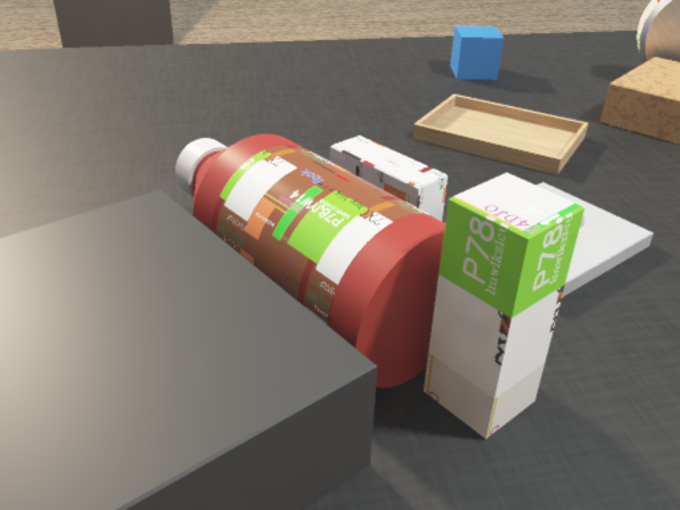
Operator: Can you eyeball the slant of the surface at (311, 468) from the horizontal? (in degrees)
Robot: 90
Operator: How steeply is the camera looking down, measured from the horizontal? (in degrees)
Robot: 33
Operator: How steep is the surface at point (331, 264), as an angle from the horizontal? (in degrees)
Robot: 52
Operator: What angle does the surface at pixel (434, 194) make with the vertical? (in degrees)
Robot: 0
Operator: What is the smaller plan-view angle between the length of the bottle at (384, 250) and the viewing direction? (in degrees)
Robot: 42
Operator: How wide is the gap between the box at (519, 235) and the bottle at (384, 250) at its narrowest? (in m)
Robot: 0.008
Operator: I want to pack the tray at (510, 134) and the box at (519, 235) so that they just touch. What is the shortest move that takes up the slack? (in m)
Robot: 0.189
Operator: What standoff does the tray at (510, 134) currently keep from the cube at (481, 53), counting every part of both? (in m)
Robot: 0.068
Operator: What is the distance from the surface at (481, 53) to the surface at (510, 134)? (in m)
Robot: 0.124
